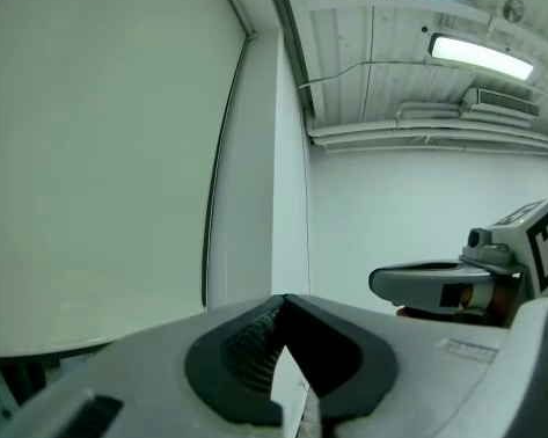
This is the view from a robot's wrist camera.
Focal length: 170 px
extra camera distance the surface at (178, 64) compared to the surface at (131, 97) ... 0.107 m
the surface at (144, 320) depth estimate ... 0.323 m
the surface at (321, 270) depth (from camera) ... 1.820 m
